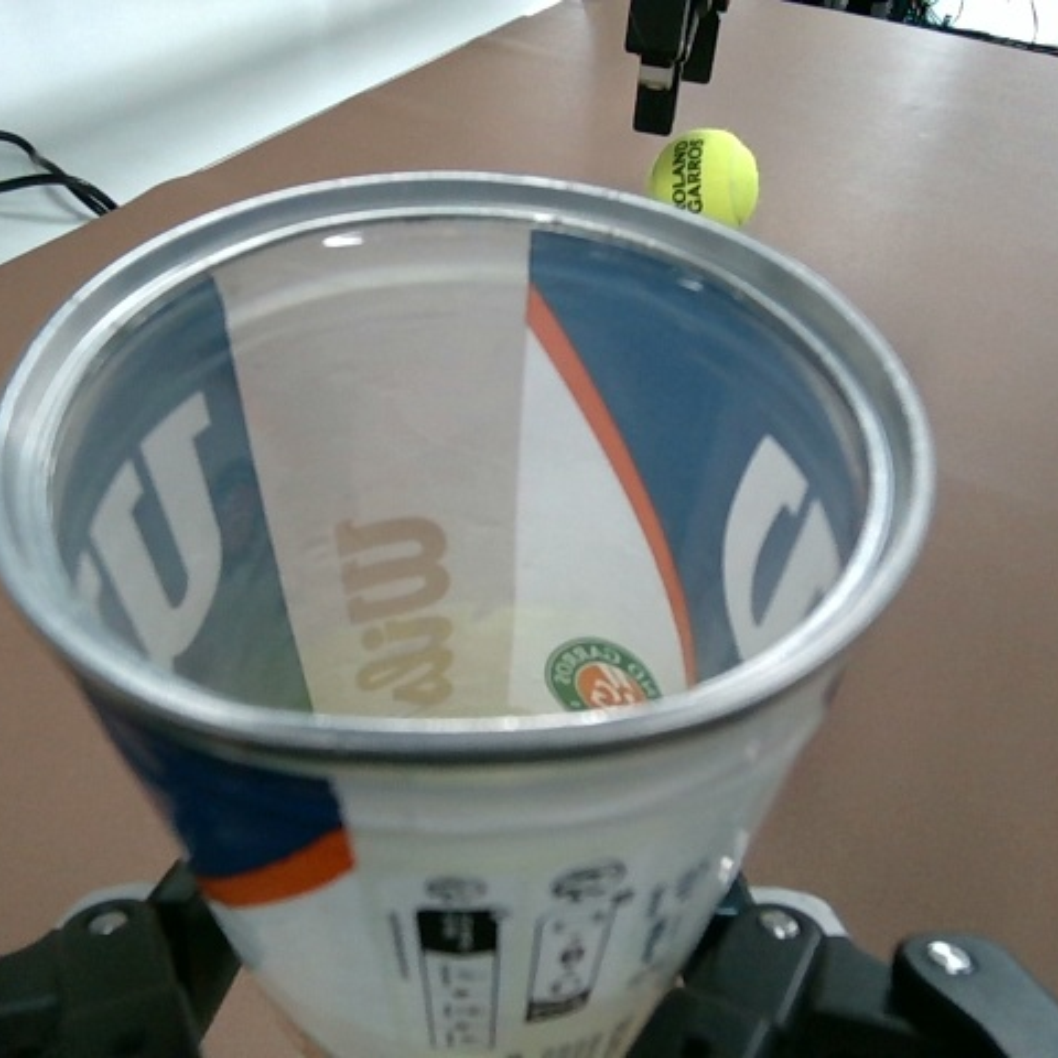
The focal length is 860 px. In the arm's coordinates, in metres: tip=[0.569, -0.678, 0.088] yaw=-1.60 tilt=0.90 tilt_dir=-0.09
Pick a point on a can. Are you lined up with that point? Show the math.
Can: pixel (470, 640)
Spot straight below the gripper: (464, 1015)
Error right in the picture ≈ -0.001 m
Error up in the picture ≈ 0.030 m
Picture right, in the arm's axes = (cos(yaw), sin(yaw)) = (cos(-1.60), sin(-1.60)) = (-0.029, -1.000)
Picture up, in the arm's axes = (-sin(yaw), cos(yaw)) = (1.000, -0.029)
Move = error right × picture right + error up × picture up = -0.001 × (-0.029, -1.000) + 0.030 × (1.000, -0.029) = (0.030, 0.000) m
Target = tip + move = (0.569, -0.678) + (0.030, 0.000) = (0.599, -0.678) m
Distance to move = √(0.030² + 0.000²) = 0.030 m
Lined up (within 0.02 m)? 0.030 ≥ 0.02, so no
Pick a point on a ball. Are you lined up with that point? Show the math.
Ball: pixel (702, 170)
Spot straight below the gripper: (464, 1015)
Error right in the picture ≈ 0.124 m
Error up in the picture ≈ 0.430 m
Picture right, in the arm's axes = (cos(yaw), sin(yaw)) = (cos(-1.60), sin(-1.60)) = (-0.029, -1.000)
Picture up, in the arm's axes = (-sin(yaw), cos(yaw)) = (1.000, -0.029)
Move = error right × picture right + error up × picture up = 0.124 × (-0.029, -1.000) + 0.430 × (1.000, -0.029) = (0.426, -0.136) m
Target = tip + move = (0.569, -0.678) + (0.426, -0.136) = (0.995, -0.814) m
Distance to move = √(0.426² + (-0.136)²) = 0.447 m
Lined up (within 0.02 m)? 0.447 ≥ 0.02, so no
